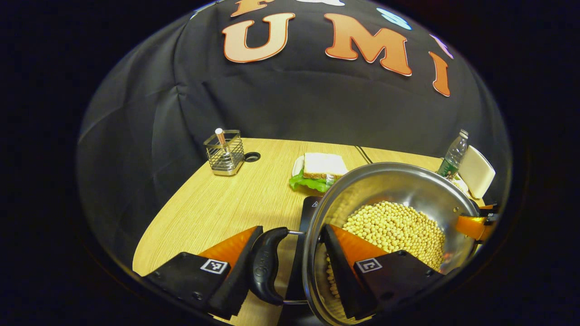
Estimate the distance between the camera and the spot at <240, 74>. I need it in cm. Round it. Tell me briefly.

It's 40cm away.

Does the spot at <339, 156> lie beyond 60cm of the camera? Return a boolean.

false

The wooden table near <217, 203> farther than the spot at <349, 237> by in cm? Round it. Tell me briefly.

The wooden table near <217, 203> is farther by 15cm.

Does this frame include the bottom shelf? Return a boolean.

false

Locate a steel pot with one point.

<385, 181>

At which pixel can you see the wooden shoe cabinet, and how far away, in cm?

The camera can't see the wooden shoe cabinet from here.

